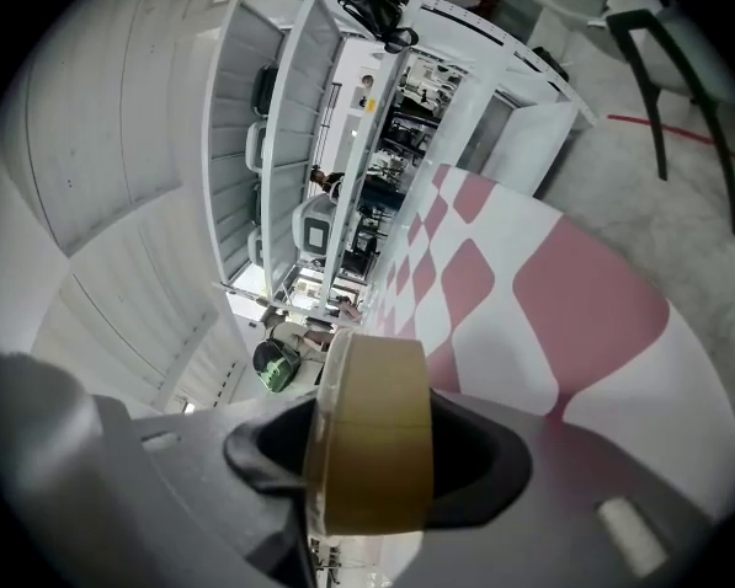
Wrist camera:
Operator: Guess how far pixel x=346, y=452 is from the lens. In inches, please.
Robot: 2.3
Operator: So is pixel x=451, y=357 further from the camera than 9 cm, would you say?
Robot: yes
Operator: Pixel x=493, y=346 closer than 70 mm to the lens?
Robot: no
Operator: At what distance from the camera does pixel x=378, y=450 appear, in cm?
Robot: 5.8
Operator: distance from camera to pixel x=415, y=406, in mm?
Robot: 71
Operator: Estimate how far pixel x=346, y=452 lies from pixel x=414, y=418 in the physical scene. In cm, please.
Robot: 3.0
